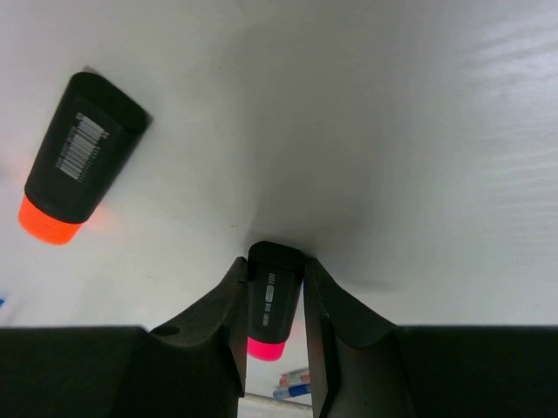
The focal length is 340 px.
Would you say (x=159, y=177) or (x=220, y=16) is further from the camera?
(x=159, y=177)

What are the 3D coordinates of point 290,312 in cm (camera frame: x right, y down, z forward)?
(0.3, 4.7, 16.1)

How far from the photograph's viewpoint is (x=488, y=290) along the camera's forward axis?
13.0 cm

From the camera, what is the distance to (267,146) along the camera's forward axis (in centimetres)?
10.5

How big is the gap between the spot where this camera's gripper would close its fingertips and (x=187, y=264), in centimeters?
5.7

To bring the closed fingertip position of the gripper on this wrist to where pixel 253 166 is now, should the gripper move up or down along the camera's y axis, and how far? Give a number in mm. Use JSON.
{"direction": "up", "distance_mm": 37}

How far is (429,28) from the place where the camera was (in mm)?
70

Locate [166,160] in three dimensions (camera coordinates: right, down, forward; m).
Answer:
(-0.042, -0.019, 0.122)

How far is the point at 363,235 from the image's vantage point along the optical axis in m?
0.125

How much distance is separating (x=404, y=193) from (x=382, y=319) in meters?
0.042

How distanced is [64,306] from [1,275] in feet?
0.182

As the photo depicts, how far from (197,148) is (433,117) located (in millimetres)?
72

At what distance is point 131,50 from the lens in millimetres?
93

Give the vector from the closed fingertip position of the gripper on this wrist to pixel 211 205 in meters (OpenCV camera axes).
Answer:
(-0.026, -0.024, -0.014)

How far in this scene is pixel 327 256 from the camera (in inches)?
5.53

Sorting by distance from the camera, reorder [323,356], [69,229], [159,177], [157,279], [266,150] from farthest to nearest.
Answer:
[157,279], [69,229], [159,177], [266,150], [323,356]

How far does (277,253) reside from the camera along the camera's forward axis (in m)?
0.140

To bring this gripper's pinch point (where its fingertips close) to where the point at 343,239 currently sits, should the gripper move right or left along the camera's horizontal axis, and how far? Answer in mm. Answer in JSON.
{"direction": "right", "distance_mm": 25}

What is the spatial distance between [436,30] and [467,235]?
0.067 metres

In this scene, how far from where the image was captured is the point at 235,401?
8.5 cm

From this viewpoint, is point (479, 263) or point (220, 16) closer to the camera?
point (220, 16)

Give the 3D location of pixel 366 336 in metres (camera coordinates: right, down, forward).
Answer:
(0.016, 0.024, 0.067)

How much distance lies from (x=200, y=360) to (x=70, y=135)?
0.304 feet

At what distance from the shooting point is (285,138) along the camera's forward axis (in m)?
0.101

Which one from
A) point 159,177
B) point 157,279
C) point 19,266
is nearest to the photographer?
point 159,177

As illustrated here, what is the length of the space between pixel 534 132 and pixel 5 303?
468 millimetres
